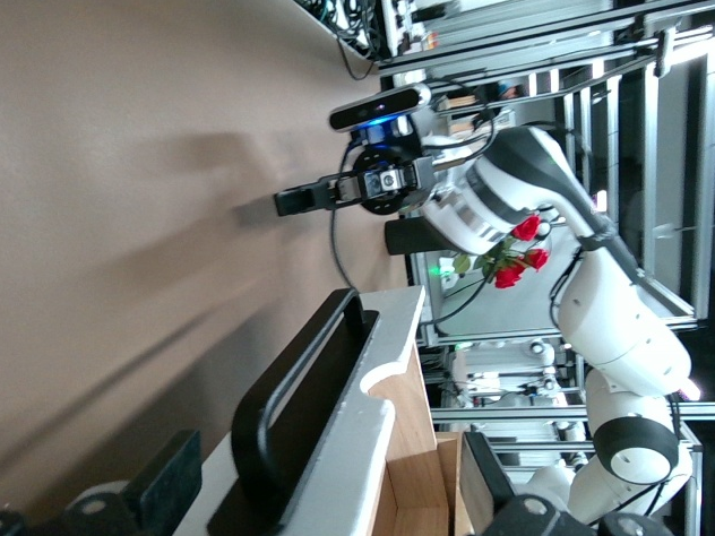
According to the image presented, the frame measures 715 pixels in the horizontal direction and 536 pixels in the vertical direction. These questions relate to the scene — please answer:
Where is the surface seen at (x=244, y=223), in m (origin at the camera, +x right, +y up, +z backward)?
(-0.118, 0.047, -0.460)

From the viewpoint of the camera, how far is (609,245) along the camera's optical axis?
0.508 metres

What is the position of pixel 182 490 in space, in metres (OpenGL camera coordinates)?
(-0.055, -0.070, -0.136)

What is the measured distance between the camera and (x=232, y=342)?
415 millimetres

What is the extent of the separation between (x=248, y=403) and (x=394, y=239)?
40.91 inches

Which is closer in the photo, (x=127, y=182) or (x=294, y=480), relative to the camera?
(x=294, y=480)

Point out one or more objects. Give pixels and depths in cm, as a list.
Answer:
- handle [295, 417]: 18.1 cm

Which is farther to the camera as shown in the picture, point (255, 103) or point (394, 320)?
point (255, 103)

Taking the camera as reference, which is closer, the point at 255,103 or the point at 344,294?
the point at 344,294

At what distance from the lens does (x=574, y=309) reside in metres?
0.529

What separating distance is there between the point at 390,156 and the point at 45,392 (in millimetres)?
341

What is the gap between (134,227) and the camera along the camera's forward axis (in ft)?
1.012

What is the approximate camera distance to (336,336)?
25.0 centimetres

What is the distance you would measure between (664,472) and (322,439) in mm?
547

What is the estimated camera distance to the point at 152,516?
11.6 cm

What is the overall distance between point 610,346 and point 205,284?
45.3 centimetres

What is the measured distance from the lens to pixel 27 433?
22.3cm

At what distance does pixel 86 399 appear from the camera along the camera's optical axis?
10.13 inches
